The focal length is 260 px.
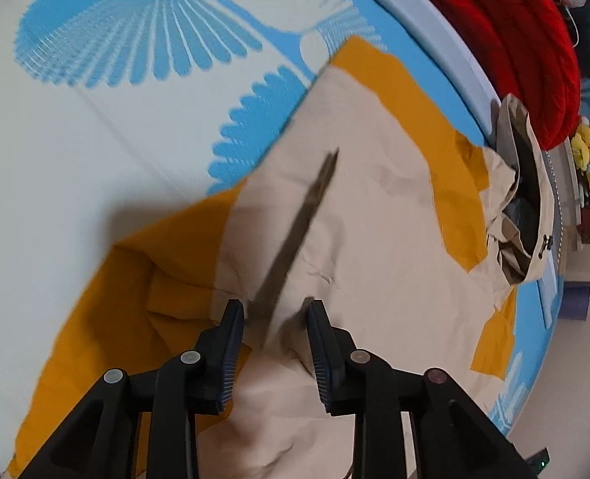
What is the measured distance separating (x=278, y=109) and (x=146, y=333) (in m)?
0.172

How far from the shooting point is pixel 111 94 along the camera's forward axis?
119mm

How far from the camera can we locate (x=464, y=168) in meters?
0.219

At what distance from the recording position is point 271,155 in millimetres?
150

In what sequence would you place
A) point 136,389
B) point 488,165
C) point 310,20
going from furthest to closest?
point 488,165, point 310,20, point 136,389

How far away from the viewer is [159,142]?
136 mm

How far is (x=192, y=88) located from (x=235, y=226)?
0.328ft

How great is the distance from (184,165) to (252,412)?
0.522 feet

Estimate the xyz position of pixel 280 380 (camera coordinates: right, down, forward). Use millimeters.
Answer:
(-7, 86, 144)

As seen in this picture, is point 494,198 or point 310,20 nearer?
point 310,20

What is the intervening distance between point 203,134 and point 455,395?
0.586 feet

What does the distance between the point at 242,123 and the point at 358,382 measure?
6.26 inches

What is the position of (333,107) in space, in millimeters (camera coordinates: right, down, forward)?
(27, -89, 161)

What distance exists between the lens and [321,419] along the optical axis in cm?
16.2

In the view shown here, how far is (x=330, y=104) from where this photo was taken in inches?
6.35

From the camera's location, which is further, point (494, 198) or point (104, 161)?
point (494, 198)

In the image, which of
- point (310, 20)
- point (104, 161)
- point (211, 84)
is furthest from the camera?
point (310, 20)

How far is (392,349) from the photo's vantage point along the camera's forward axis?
18.7 centimetres

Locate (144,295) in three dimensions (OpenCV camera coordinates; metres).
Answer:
(-0.086, 0.032, 0.130)

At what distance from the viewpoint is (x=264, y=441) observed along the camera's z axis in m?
0.139

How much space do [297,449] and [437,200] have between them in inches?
9.27

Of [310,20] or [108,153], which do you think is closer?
[108,153]

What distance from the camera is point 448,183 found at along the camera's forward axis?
0.205 meters
